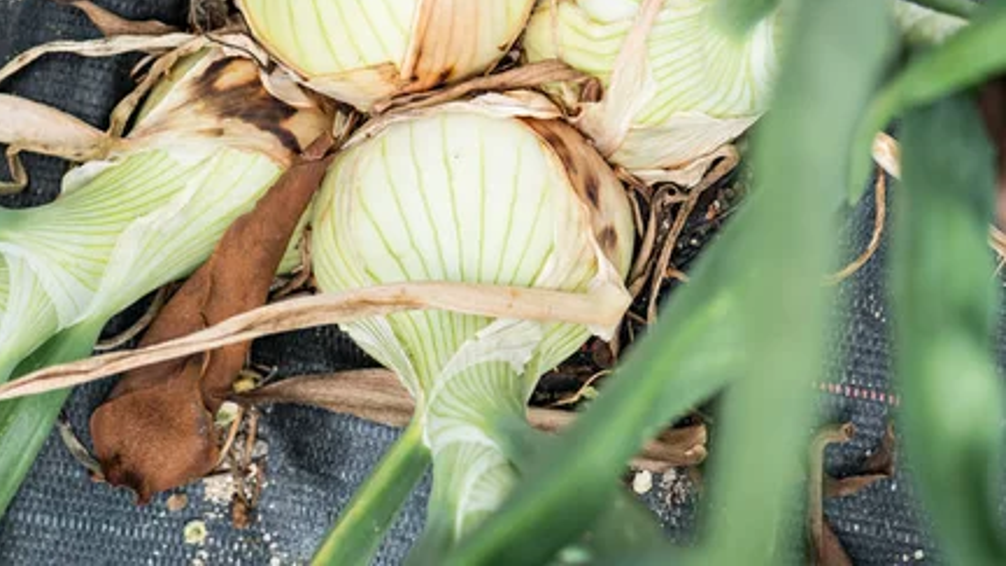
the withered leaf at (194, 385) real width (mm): 31
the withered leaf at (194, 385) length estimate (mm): 124
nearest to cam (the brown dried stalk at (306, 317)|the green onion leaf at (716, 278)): green onion leaf
